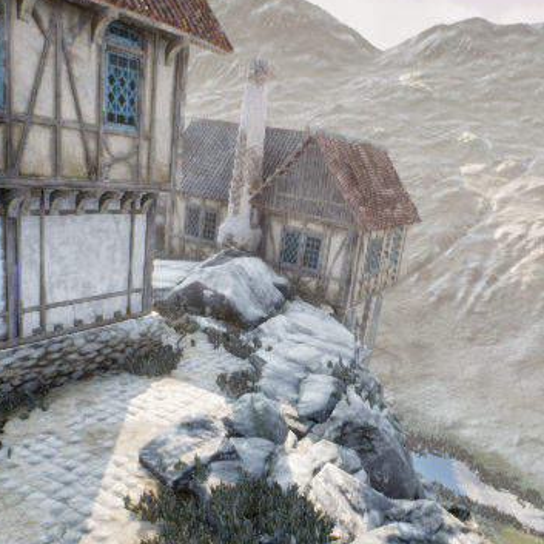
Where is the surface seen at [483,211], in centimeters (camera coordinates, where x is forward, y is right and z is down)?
(5349, 2377, -671)

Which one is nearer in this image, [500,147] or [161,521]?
[161,521]

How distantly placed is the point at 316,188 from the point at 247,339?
22.0 ft

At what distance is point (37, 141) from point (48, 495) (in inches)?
215

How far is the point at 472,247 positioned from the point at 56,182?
44127mm

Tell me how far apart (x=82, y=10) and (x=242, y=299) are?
8.18 metres

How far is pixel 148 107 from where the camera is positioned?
10.1 m

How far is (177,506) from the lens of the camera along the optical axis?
6.94 m

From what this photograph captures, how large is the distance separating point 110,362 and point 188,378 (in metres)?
1.72

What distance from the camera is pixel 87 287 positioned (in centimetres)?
1055

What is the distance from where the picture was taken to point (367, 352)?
22195mm

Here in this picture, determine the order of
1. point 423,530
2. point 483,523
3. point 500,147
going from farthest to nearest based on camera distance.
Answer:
point 500,147 > point 483,523 > point 423,530

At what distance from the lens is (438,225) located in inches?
1989

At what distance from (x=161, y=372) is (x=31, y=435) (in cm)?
304

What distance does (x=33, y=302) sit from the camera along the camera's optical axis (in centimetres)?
970

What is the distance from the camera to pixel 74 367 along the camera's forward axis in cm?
1047

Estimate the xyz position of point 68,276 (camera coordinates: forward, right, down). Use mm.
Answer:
(10165, -3927, 119)

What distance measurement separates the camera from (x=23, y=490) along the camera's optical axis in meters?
7.25

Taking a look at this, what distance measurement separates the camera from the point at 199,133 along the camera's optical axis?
895 inches

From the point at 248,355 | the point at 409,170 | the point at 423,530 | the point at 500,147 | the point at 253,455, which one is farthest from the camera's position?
the point at 500,147

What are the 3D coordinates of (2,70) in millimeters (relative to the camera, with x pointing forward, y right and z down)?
(7890, -3901, -2938)

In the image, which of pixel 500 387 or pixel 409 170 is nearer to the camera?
pixel 500 387
